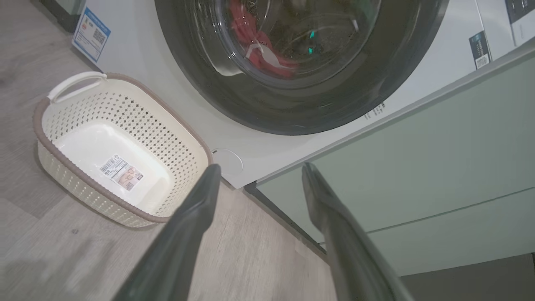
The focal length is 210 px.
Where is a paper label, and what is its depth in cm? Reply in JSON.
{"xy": [123, 174], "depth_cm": 50.1}
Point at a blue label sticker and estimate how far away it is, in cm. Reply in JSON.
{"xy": [92, 34], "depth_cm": 48.0}
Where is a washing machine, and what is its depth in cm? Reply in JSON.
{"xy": [283, 74], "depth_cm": 51.6}
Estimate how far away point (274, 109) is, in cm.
48.3
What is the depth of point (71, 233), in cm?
38.4
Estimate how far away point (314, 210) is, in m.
0.09
